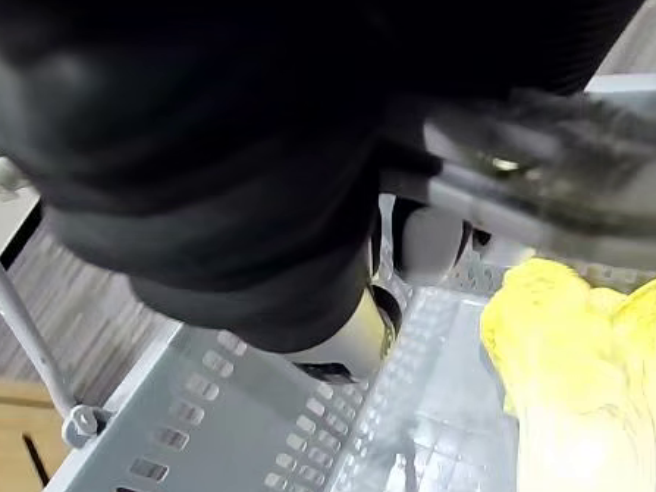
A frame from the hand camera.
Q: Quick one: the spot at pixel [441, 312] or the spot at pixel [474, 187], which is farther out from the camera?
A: spot at pixel [441, 312]
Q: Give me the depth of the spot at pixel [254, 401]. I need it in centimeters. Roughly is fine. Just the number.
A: 26
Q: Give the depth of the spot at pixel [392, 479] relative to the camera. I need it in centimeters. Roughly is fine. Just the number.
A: 31
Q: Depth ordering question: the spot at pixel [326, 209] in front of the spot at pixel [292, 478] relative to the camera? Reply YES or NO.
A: YES.
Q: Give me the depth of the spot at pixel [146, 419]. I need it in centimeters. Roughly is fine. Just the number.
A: 21
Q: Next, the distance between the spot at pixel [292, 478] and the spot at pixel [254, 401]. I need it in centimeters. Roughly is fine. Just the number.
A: 8
